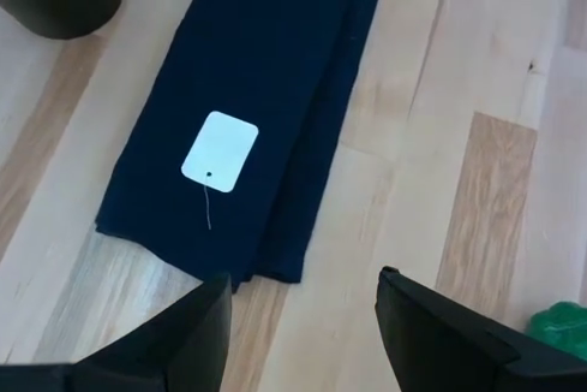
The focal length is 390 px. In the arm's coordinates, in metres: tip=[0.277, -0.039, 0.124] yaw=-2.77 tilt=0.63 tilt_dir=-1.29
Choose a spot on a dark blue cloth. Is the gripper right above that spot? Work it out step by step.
Dark blue cloth: pixel (280, 90)
Going straight down, the gripper lands at: (268, 312)
Offset right in the image: about 0.007 m
Offset up in the image: about 0.144 m
Image right, in the arm's axes = (cos(yaw), sin(yaw)) = (cos(-2.77), sin(-2.77)) = (-0.932, -0.363)
Image up, in the arm's axes = (-sin(yaw), cos(yaw)) = (0.363, -0.932)
Move = offset right * image right + offset up * image up = 0.007 * (-0.932, -0.363) + 0.144 * (0.363, -0.932) = (0.046, -0.137) m
Goal = tip + move = (0.277, -0.039) + (0.046, -0.137) = (0.323, -0.176) m
Distance to move = sqrt(0.046^2 + (-0.137)^2) = 0.145 m
Lined up (within 0.02 m)? 0.145 >= 0.02, so no
